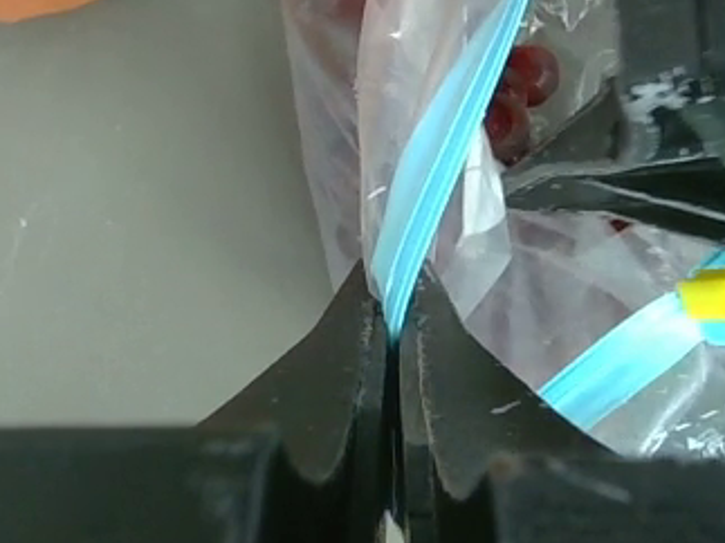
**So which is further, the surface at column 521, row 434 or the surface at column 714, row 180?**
surface at column 714, row 180

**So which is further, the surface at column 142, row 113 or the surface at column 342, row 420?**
surface at column 142, row 113

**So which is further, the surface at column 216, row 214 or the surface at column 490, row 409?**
surface at column 216, row 214

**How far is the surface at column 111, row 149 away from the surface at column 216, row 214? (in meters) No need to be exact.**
0.04

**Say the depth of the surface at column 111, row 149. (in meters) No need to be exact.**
0.30

